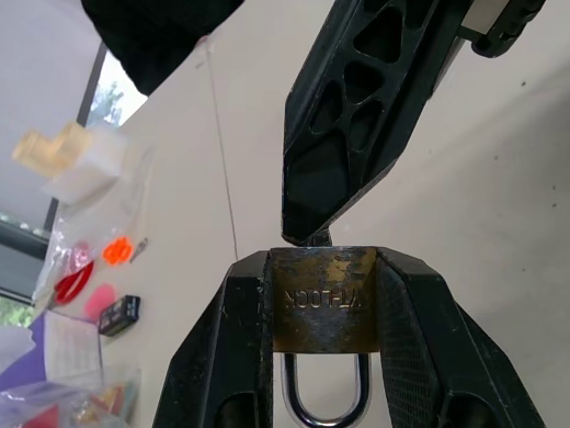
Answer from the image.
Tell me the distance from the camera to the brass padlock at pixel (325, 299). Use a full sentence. The distance from the camera to the brass padlock at pixel (325, 299) is 9.2cm.
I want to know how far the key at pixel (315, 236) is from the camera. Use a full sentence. From where the picture was taken, the key at pixel (315, 236) is about 10.7cm away.
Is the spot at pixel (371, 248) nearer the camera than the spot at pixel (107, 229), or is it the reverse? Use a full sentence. Between the spot at pixel (371, 248) and the spot at pixel (107, 229), the one more in the foreground is the spot at pixel (371, 248).
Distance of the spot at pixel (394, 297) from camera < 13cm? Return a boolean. True
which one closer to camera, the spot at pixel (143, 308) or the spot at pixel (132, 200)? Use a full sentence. Looking at the spot at pixel (143, 308) and the spot at pixel (132, 200), the camera sits closer to the spot at pixel (143, 308).
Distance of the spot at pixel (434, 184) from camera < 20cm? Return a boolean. False
